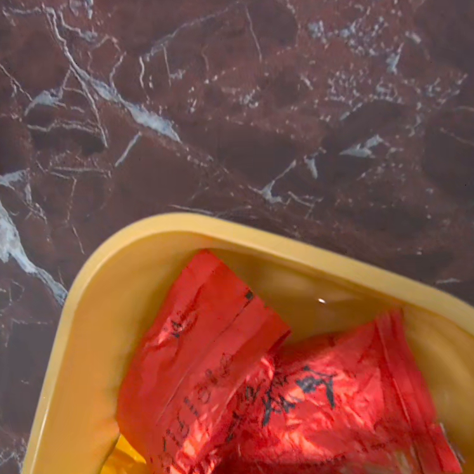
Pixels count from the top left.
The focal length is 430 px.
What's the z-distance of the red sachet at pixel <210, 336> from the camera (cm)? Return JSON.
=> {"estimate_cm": 16.4}
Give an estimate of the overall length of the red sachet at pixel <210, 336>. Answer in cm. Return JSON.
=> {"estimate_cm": 8.0}
